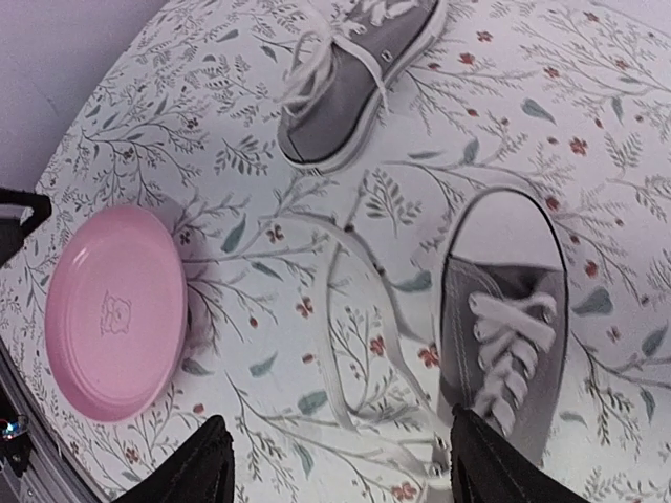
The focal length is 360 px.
**Question:** Which way could the grey sneaker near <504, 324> slide in the image and risk hitting the shoe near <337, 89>, left or right? Answer in JSON.
**Answer:** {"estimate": "left"}

**Question:** If this photo were flipped upside down, would the shoe appear above the grey sneaker? Answer in JSON.
**Answer:** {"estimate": "no"}

**Question:** If the plate near <115, 313> were knocked straight sideways toward the farther of the photo's left and right edges, which edge would it head for, right or left? Answer in JSON.
**Answer:** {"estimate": "right"}

**Question:** If someone slid the grey sneaker farther out on the gripper's same side, would it move left or right as seen by the camera? Answer in JSON.
**Answer:** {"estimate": "right"}

**Question:** Going by the picture, should the plate near <115, 313> be shifted left or right to make it more off-centre? Answer in JSON.
**Answer:** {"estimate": "left"}

